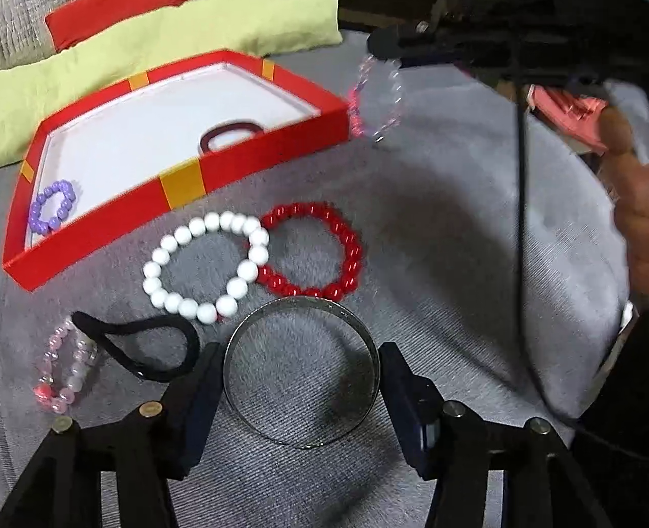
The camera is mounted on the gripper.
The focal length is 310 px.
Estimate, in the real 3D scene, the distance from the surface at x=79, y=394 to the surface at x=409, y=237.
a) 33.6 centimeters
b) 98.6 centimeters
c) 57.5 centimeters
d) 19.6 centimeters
d
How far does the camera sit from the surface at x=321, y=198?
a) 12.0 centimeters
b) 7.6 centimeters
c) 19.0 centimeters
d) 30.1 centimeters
c
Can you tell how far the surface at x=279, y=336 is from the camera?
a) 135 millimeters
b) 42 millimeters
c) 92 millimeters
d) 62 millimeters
a
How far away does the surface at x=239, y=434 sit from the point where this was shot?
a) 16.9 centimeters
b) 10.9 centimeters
b
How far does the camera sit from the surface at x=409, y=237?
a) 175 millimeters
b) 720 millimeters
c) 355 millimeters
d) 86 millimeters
a
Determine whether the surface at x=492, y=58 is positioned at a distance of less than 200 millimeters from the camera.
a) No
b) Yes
b
